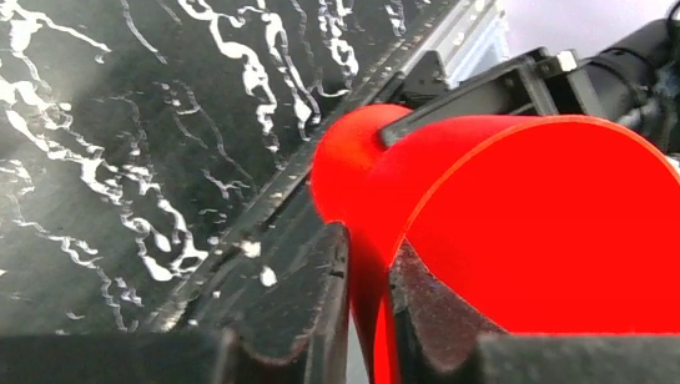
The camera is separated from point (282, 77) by 45 cm.
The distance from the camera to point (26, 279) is 32 cm.
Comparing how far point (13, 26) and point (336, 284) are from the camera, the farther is point (13, 26).
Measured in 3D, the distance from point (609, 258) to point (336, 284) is 9 cm.
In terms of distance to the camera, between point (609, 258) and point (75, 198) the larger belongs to point (75, 198).
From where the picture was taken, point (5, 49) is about 29 cm away.
